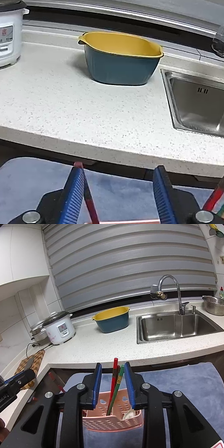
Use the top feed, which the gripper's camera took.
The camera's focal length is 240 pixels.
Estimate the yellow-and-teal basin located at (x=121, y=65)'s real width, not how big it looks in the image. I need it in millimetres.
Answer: Around 234 millimeters across.
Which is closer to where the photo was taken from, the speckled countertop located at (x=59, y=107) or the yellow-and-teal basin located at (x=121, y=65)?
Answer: Pretty sure it's the speckled countertop.
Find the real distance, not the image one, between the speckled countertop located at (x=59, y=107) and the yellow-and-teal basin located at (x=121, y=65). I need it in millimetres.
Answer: roughly 228 millimeters
